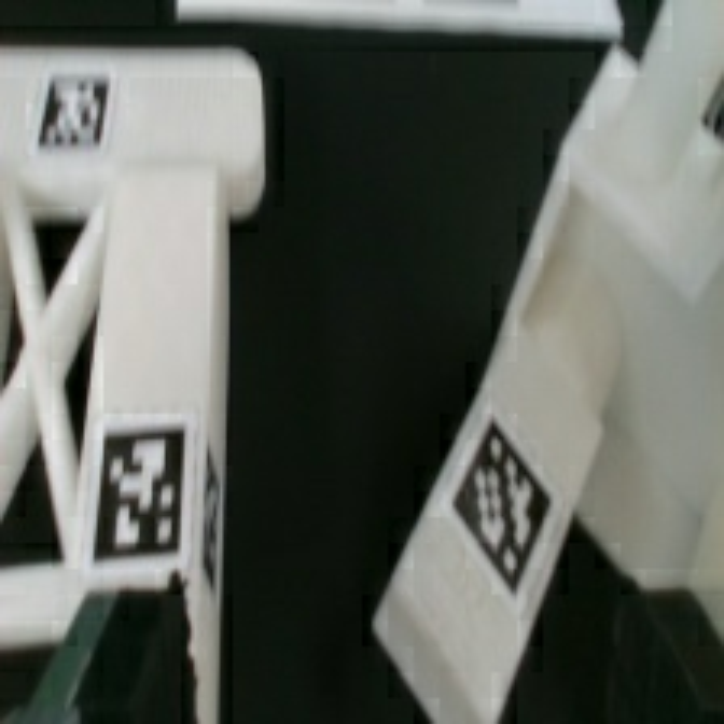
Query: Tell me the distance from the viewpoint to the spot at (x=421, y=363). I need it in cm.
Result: 18.0
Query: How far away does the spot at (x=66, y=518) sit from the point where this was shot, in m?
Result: 0.133
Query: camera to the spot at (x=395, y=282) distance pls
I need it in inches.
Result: 7.4
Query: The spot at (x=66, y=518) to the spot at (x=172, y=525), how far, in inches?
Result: 1.2
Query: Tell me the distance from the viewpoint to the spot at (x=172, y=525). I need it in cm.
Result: 12.6
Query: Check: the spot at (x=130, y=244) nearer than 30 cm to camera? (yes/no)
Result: Yes
